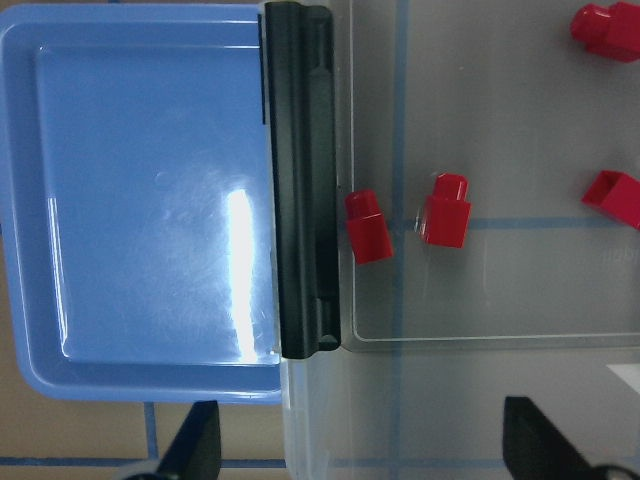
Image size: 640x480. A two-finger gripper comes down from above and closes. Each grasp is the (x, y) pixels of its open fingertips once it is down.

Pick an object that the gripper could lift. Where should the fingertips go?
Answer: [[411, 202], [472, 211]]

